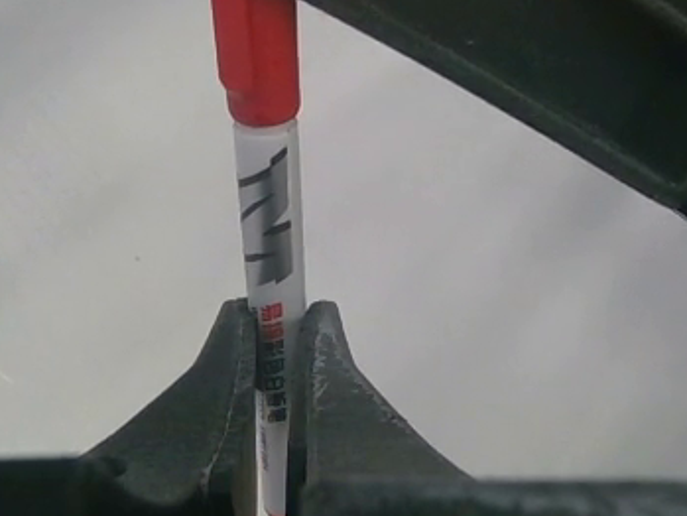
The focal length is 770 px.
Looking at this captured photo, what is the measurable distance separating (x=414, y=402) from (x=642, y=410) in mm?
138

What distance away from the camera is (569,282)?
409 millimetres

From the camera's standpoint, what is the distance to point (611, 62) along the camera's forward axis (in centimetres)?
11.2

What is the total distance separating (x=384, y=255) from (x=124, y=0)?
167 mm

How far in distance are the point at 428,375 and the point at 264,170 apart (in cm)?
24.8

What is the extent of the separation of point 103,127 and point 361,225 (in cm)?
12.4

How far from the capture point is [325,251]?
0.346m

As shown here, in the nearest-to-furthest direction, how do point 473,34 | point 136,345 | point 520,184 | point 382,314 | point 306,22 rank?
point 473,34 → point 136,345 → point 382,314 → point 306,22 → point 520,184

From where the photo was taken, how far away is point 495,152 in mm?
414

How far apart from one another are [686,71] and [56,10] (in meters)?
0.282

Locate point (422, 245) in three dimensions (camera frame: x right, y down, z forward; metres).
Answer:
(0.038, -0.007, 0.372)

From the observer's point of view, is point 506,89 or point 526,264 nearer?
point 506,89

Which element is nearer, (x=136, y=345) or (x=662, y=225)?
(x=136, y=345)

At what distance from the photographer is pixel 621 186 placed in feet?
1.486

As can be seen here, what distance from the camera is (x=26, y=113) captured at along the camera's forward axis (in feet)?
0.990

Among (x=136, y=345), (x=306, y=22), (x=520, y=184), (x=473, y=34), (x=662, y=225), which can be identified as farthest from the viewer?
(x=662, y=225)

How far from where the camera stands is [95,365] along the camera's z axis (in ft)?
0.935

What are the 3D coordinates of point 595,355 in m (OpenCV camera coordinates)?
(0.129, 0.049, 0.401)

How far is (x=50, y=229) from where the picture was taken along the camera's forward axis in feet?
0.959

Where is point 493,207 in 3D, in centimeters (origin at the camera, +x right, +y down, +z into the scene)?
(7.8, -2.7, 40.1)

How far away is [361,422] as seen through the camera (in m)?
0.091

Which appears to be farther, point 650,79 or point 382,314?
point 382,314

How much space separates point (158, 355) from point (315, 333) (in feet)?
0.619
